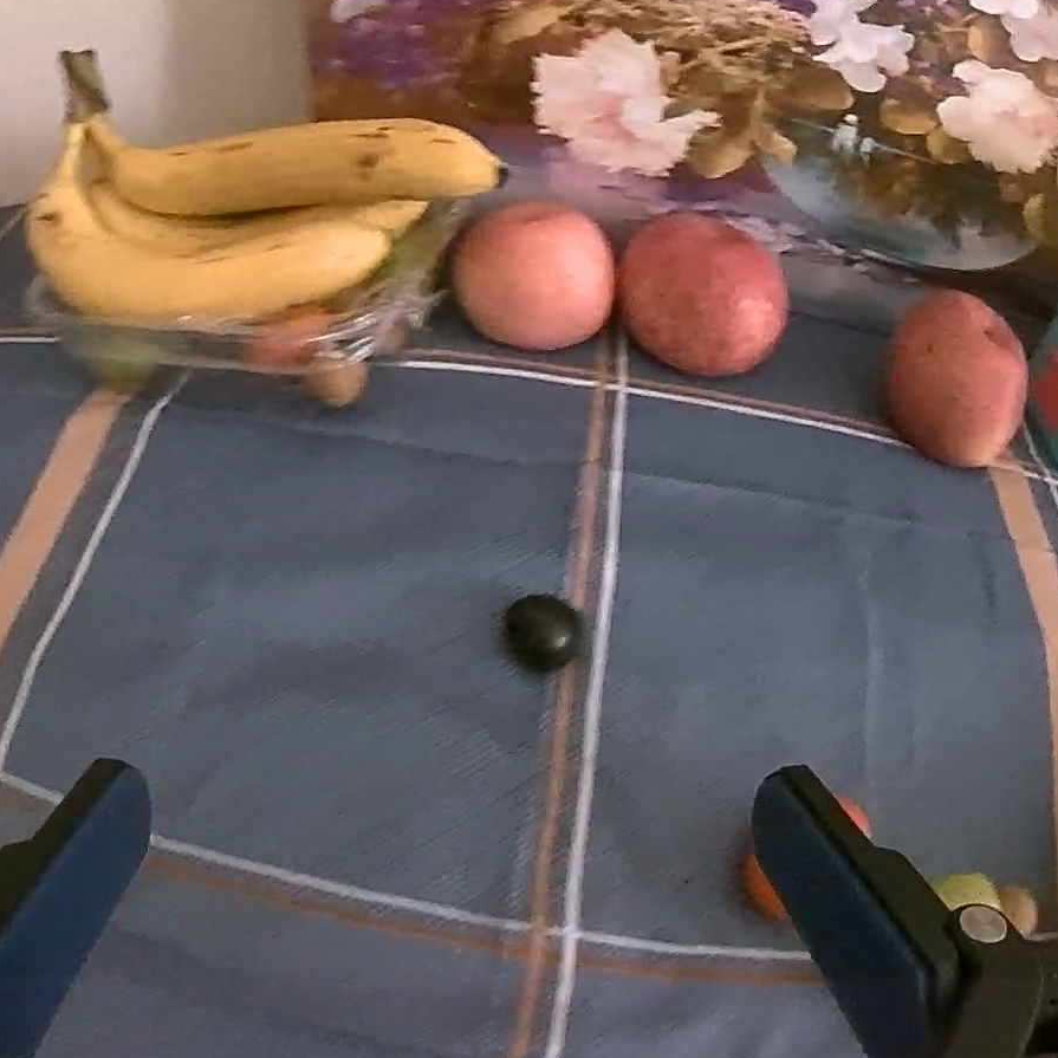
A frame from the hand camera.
Input: Before the grasp: does the dark plum at (x=544, y=630) fit within a 1.4cm grip aperture?
Output: no
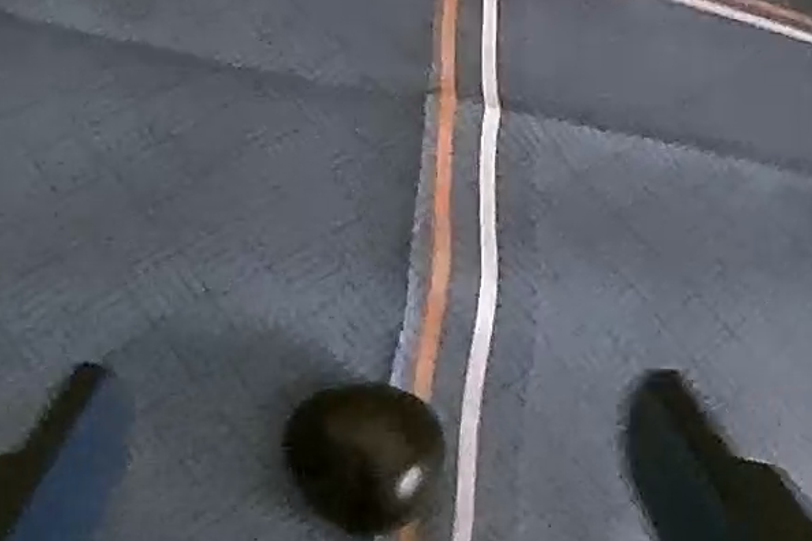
Input: Before the grasp: does the small dark fruit at (x=365, y=477) fit within a 4cm grip aperture?
Output: yes
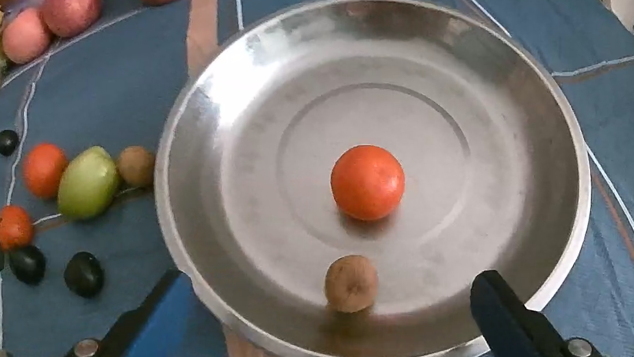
Input: Before the grasp: does the kiwi at (x=351, y=283) fit within a 1cm grip aperture?
Output: no
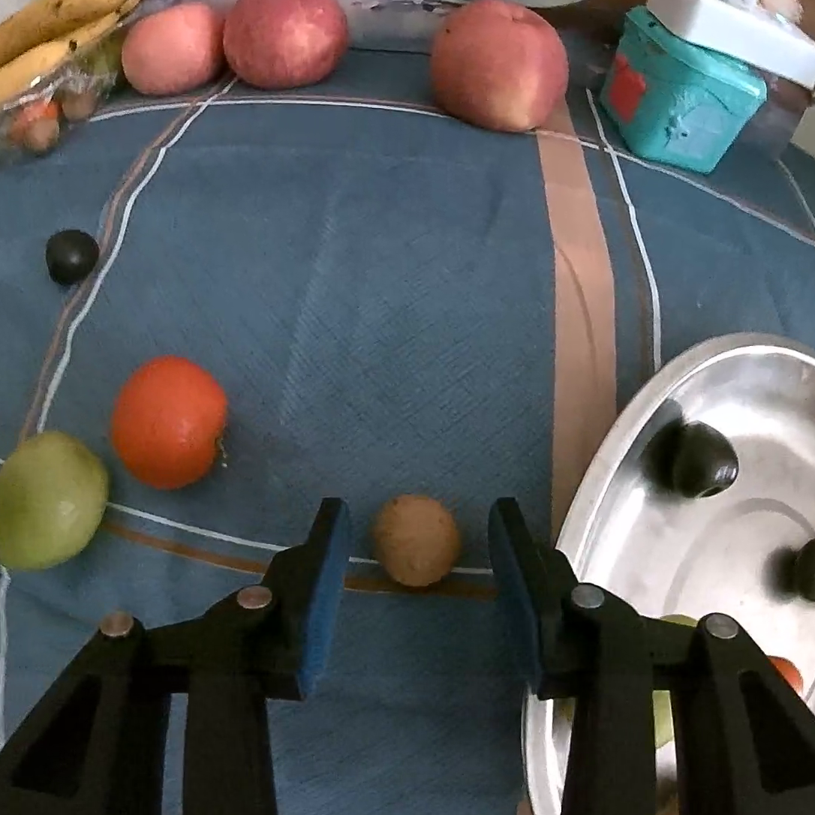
Input: Before the grasp: does the small brown round fruit at (x=416, y=538) fit within a 1.3cm grip aperture?
Output: no
